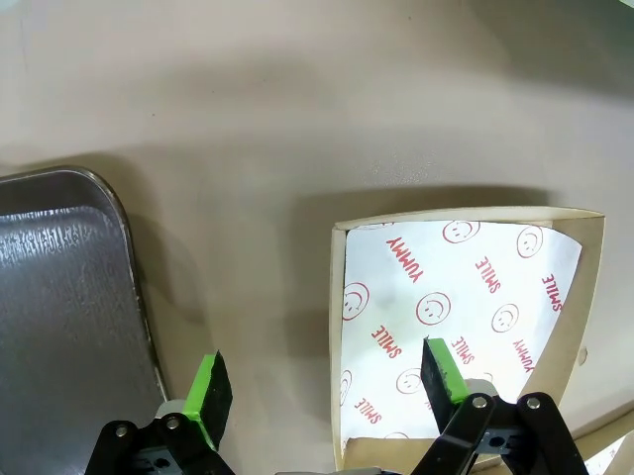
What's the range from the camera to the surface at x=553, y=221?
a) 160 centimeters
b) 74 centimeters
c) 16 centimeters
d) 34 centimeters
c
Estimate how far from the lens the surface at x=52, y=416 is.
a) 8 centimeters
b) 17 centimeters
b
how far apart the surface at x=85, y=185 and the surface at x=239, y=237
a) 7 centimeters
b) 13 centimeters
a
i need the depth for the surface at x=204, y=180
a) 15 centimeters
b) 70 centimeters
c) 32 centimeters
a
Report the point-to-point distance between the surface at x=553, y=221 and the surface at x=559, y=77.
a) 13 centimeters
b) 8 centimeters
b
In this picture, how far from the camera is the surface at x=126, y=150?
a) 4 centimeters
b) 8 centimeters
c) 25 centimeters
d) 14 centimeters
d
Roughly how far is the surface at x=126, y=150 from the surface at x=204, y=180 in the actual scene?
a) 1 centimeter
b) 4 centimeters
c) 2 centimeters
b
